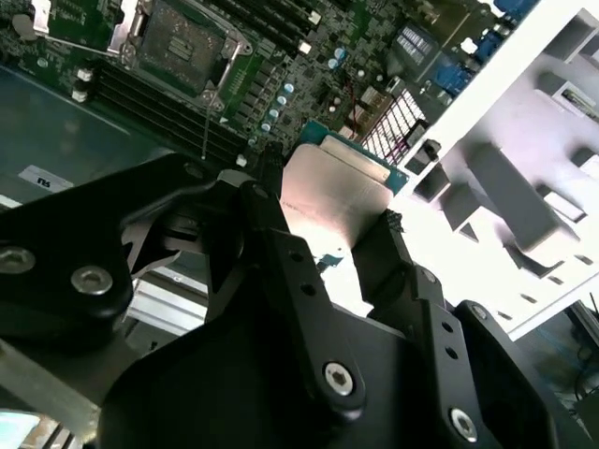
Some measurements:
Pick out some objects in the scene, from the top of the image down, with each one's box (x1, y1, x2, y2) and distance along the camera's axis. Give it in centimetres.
green motherboard: [0, 0, 403, 166], 31.4 cm
metal server chassis: [0, 155, 593, 449], 6.9 cm

